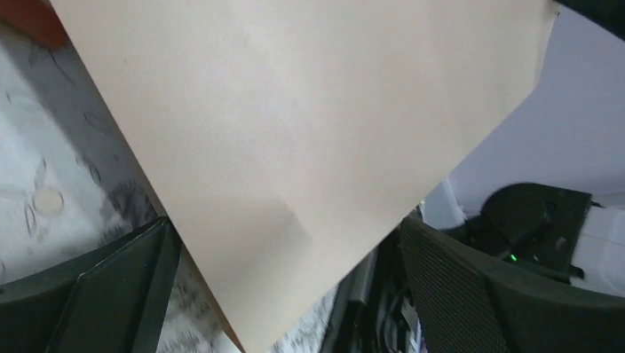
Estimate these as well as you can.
Let me know the depth of pixel column 340, row 277. I need it in centimeters. Number only.

19.1

Pick the farther one: pixel column 440, row 94 or pixel column 329, row 192.

pixel column 440, row 94

distance from pixel column 3, row 26 to pixel column 340, row 277? I need it in centimeters. Number only.

16.7

Where along the depth axis is pixel column 263, row 24, counting from the camera? I need it in centimeters. Number only.

14.3

Depth to pixel column 3, row 26, please. I need it in centimeters. Number only.

11.6

is the camera less than 5 cm away from pixel column 113, row 309

no

What distance separates pixel column 120, row 247 from the camera? I need it in centimeters. Number only.

10.4

Pixel column 120, row 247 from pixel column 113, row 309, distance? I need it in centimeters. Number only.

1.8

